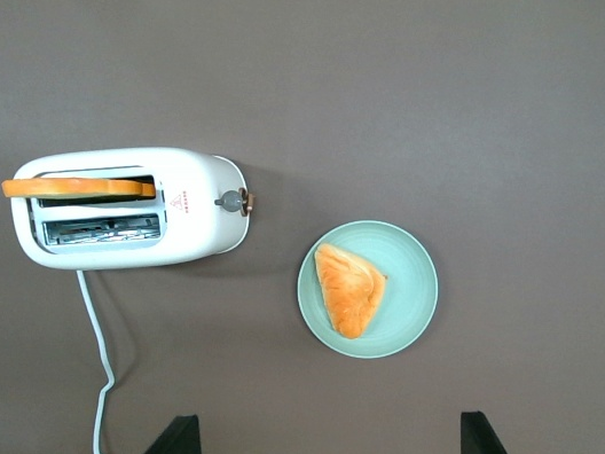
<question>Is the cream-white toaster slimmer than 10 centimetres?</question>
<answer>no</answer>
<question>So in this shot, is the bread slice right or left of the green plate @ (x=415, y=281)?</question>
<answer>left</answer>
<question>Tell me whether the green plate @ (x=415, y=281) has to head closer to the camera or farther from the camera to reach the bread slice.</question>
<answer>closer</answer>
<question>Is the green plate @ (x=415, y=281) narrower than 35 centimetres or not?</question>
<answer>yes</answer>
<question>The toaster button stays put; if you carried the golden pastry there, would you move it right or left across the image?</question>
<answer>left</answer>
<question>Is the green plate @ (x=415, y=281) found to the left or right of the cream-white toaster in this wrist-cam image?</question>
<answer>right</answer>
